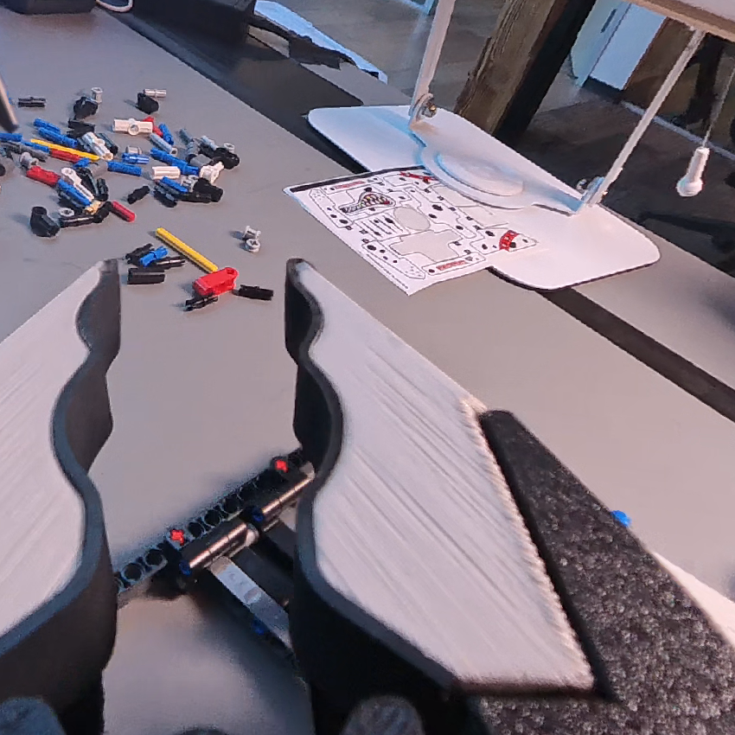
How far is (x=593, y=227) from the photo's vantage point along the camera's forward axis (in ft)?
1.70

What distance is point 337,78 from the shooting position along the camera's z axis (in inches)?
23.78

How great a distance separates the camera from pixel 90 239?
312 mm

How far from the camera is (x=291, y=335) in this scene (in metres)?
0.13

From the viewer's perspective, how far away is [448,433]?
3.80 inches

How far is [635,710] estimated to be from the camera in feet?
0.23

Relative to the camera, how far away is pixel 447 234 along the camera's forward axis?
438 millimetres

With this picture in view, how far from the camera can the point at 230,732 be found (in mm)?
184
